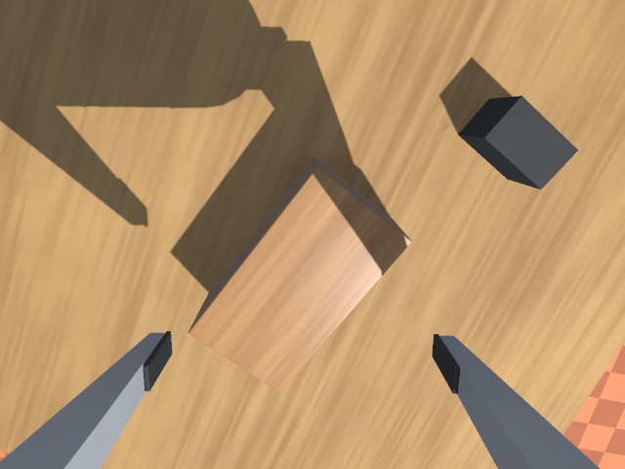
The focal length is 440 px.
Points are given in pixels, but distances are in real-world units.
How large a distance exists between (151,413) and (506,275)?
0.654 ft

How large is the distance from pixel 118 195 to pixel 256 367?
0.334 feet

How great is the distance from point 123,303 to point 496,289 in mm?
188

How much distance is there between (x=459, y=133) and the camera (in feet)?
0.66

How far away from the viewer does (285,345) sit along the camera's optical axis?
18.0 cm

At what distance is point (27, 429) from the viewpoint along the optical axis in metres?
0.24

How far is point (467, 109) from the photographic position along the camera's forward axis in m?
0.20

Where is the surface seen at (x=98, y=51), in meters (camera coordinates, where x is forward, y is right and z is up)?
(0.188, -0.092, 0.079)

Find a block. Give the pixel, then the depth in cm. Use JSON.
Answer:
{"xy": [299, 277], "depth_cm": 17.2}

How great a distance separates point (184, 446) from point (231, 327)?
109mm

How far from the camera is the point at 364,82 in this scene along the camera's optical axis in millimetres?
194

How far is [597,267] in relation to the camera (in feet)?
0.72

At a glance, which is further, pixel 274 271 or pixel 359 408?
pixel 359 408

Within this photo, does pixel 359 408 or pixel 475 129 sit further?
pixel 359 408

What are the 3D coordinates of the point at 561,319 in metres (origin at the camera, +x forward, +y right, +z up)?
(0.227, 0.129, -0.044)

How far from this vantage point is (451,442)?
245 mm

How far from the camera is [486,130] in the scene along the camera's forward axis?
17.5 centimetres
